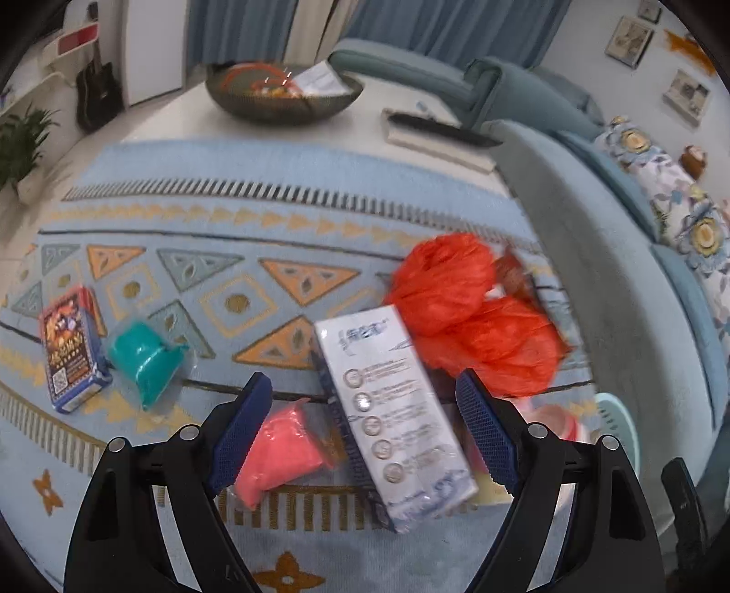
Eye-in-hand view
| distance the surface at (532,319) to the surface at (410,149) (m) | 0.370 |
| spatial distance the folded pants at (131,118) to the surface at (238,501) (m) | no folded pants in this image |
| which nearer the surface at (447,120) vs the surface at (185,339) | surface at (185,339) |
